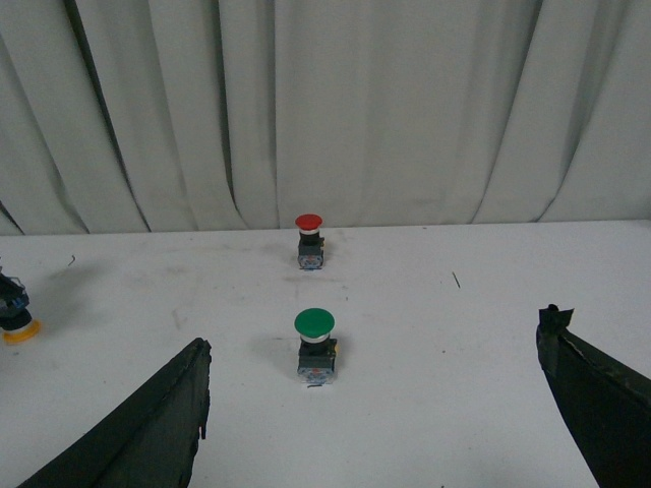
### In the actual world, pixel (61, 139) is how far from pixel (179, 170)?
17.1 cm

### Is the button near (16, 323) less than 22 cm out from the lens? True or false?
False.

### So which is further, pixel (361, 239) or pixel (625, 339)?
It's pixel (361, 239).

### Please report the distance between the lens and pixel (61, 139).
59.3 cm, roughly.

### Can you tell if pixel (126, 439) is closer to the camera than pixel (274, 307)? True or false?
True.

